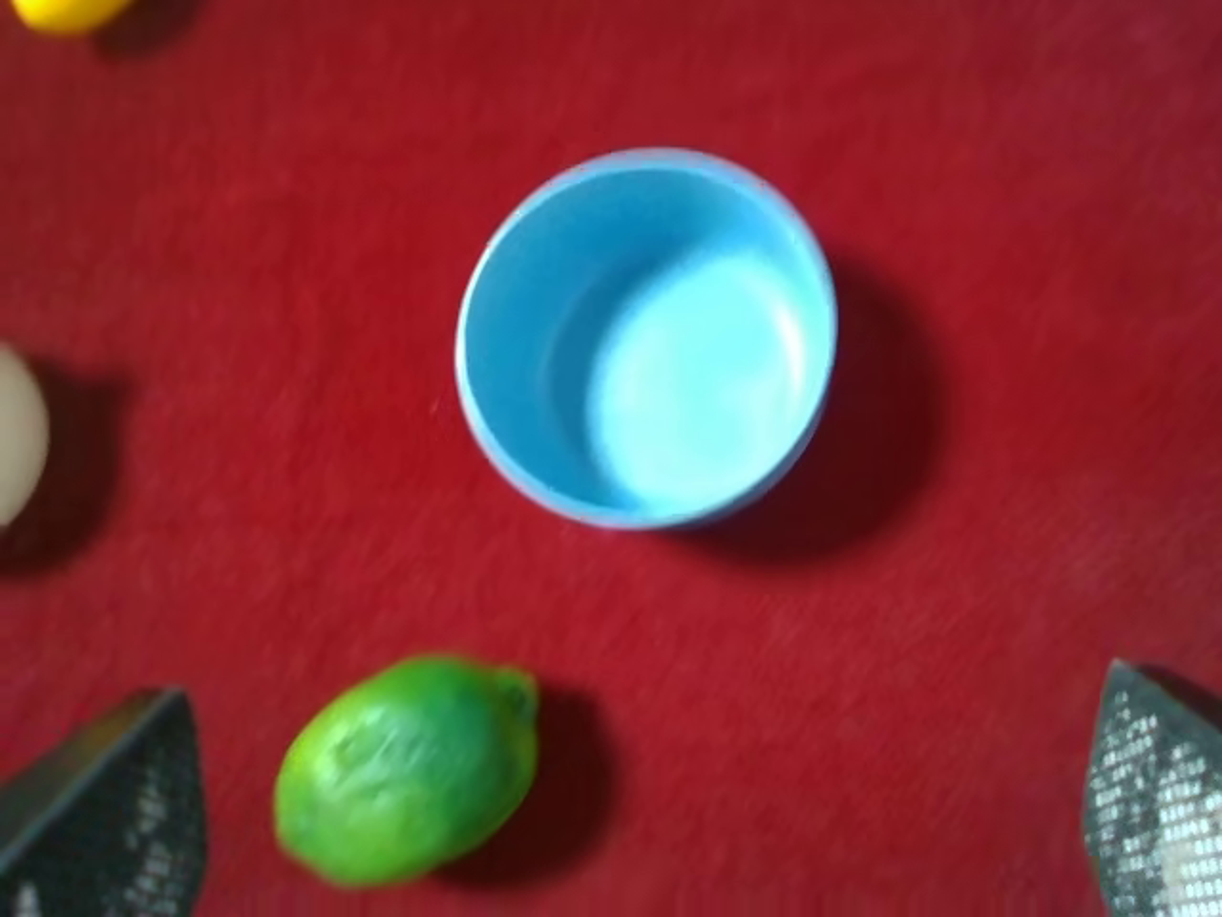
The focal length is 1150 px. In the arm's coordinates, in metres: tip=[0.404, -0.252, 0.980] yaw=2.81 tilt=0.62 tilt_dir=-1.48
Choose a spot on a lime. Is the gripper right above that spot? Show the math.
Lime: at (405, 770)
Going straight down, the gripper lands at: (851, 694)
Gap right in the image ~ -0.121 m
Gap up in the image ~ -0.020 m
Image right, in the arm's axes = (cos(yaw), sin(yaw)) = (cos(2.81), sin(2.81)) = (-0.946, 0.326)
Image up, in the arm's axes = (-sin(yaw), cos(yaw)) = (-0.326, -0.946)
Move = gap right * image right + gap up * image up = -0.121 * (-0.946, 0.326) + (-0.020) * (-0.326, -0.946) = (0.121, -0.021) m
New position = tip + move = (0.404, -0.252) + (0.121, -0.021) = (0.525, -0.273) m
Length of the move = sqrt(0.121**2 + (-0.021)**2) = 0.123 m
Lined up (within 0.02 m)? 0.123 >= 0.02, so no
